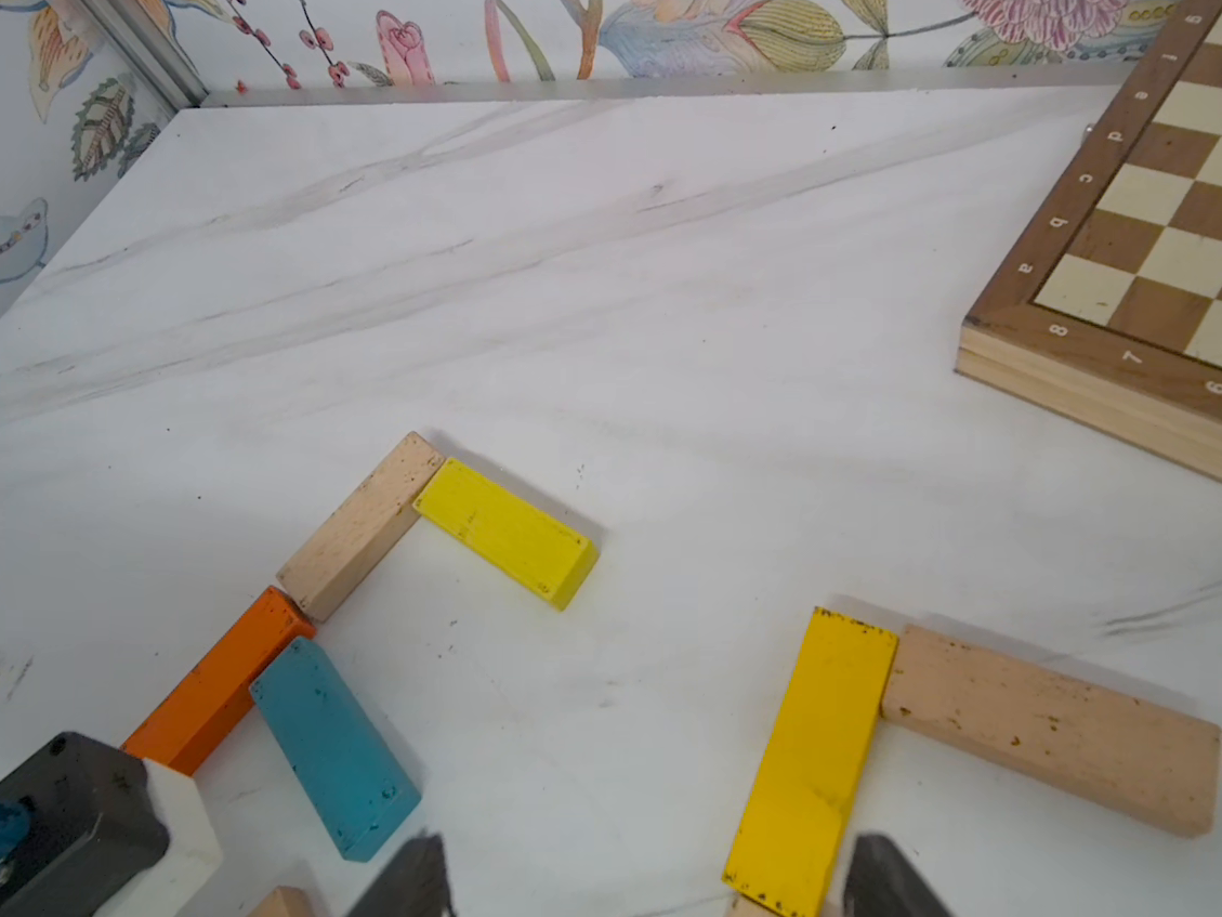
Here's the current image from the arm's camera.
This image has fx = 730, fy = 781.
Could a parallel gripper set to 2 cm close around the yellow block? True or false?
False
